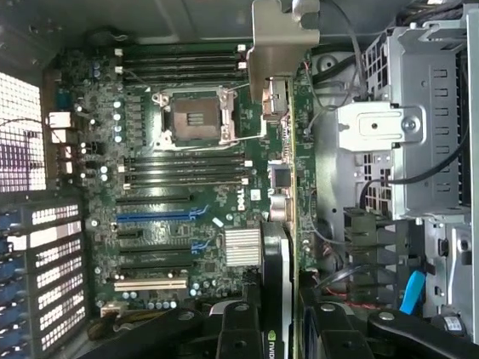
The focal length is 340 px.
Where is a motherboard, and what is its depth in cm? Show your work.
Position in the image: (186, 161)
Edge pixels: (181, 45), (191, 300)
Size in the image = sqrt((191 - 181)^2 + (300 - 45)^2) = 255 px
Physical size: about 31.1 cm
Distance from the camera = focal length * physical size / size in the image = 340 * 31.1 / 255 = 41.5 cm
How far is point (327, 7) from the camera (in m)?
0.328
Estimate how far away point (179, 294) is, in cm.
41.1
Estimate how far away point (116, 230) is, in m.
0.410
